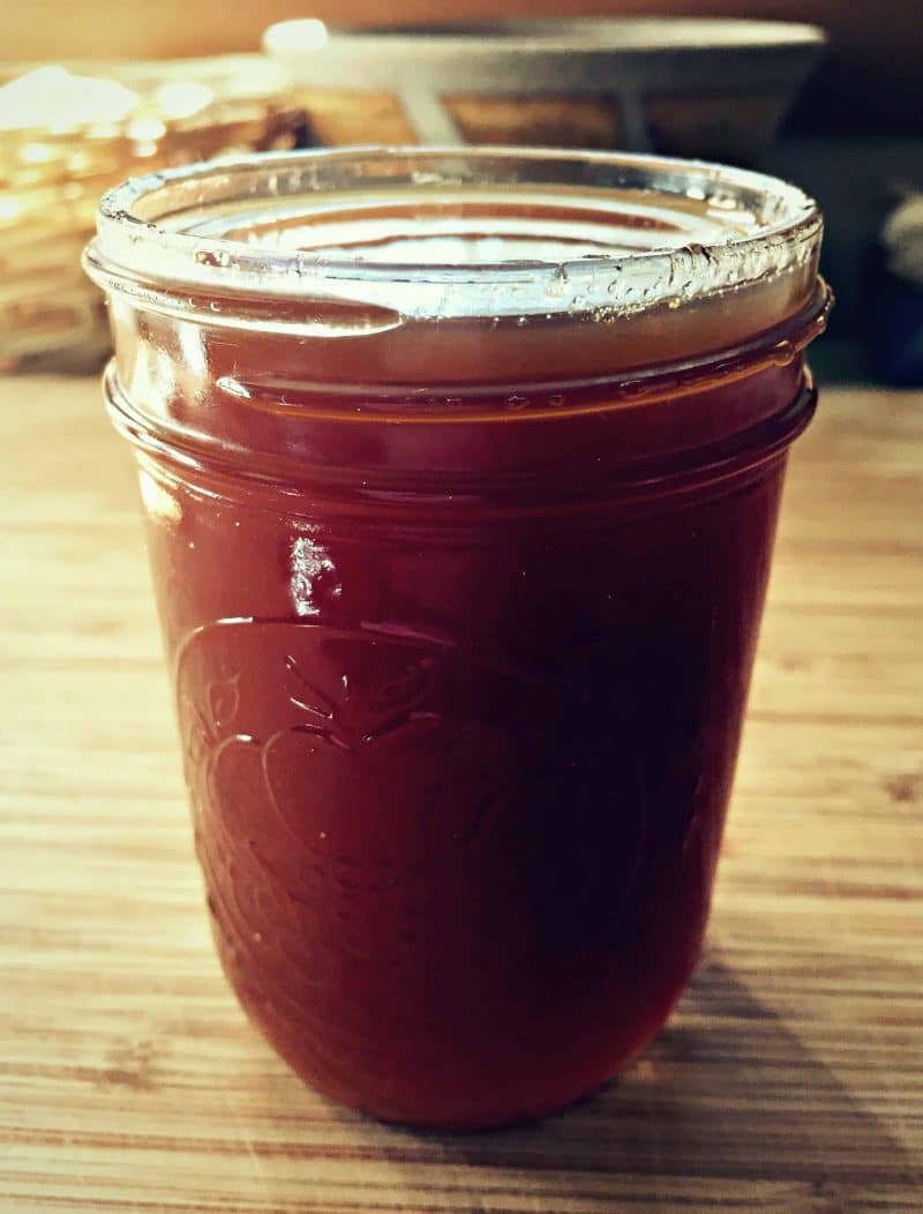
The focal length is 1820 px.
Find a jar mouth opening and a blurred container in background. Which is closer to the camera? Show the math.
Jar mouth opening: pixel (467, 189), depth ≈ 21.3 cm
Blurred container in background: pixel (555, 82), depth ≈ 33.7 cm
Depths: 21.3 < 33.7
Closer: jar mouth opening
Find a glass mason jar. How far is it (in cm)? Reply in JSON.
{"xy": [458, 586], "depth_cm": 16.4}
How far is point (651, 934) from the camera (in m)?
0.194
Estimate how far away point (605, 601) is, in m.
0.167
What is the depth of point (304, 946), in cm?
19.2
